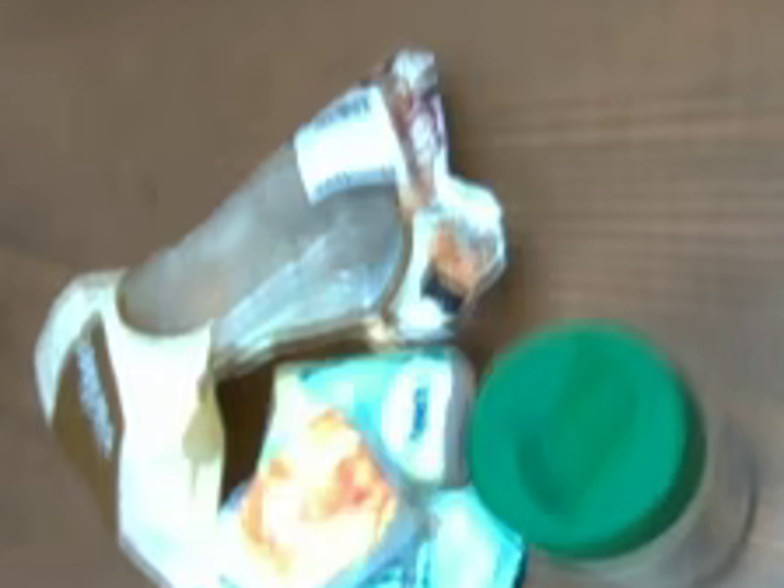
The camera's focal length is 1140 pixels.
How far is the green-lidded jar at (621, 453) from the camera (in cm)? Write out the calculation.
Real size ≈ 5.9 cm
Opposite edges: (531, 544), (687, 388)
Size in pixels = √((687 − 531)² + (544 − 388)²) = 221 px
Depth = focal length × real size / size in pixels = 1140 × 5.9 / 221 = 30.4 cm
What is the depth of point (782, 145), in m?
0.424
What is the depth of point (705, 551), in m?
0.343
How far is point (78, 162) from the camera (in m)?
0.571
